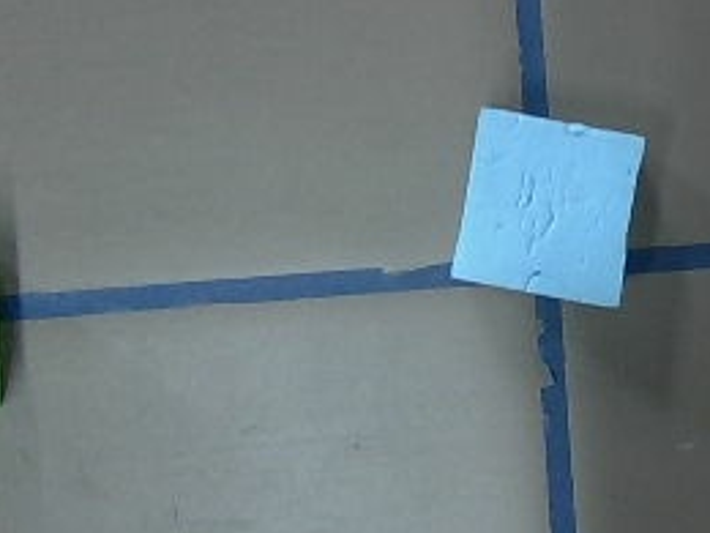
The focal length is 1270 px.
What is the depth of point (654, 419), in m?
0.494
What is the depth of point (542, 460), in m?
0.494
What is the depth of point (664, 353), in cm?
49.3
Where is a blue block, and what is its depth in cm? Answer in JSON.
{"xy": [552, 187], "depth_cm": 43.3}
